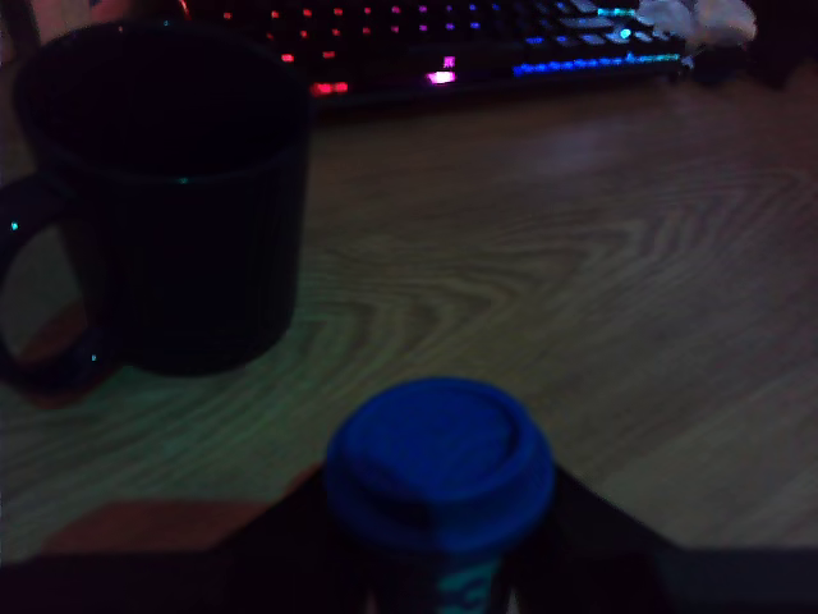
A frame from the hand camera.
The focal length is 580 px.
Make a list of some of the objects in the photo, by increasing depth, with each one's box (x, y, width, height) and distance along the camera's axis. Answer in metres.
1. black mug: [0, 22, 312, 372], 0.220 m
2. black backlit keyboard: [178, 0, 506, 106], 0.317 m

